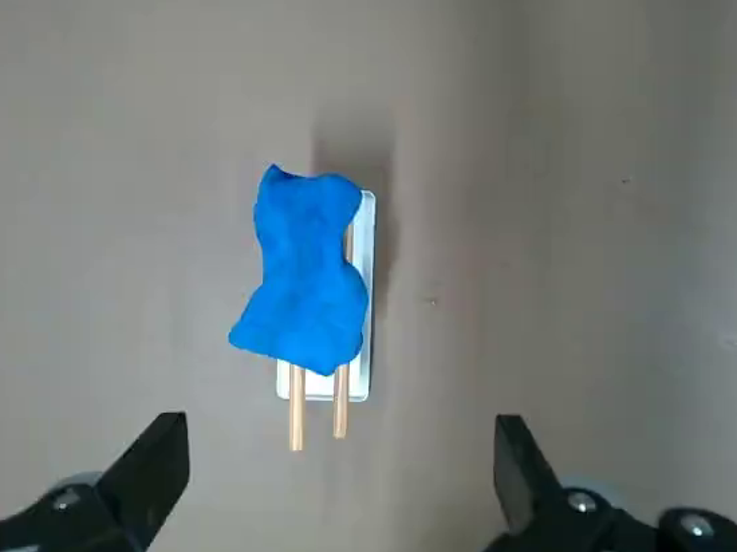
What's the remaining forward stroke to the bright blue rag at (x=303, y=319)? Reply in plain English.
=> Around 26.1 cm to go.
Where does the bright blue rag sit, left or right, with respect to the gripper? Reply in plain English.
=> Left.
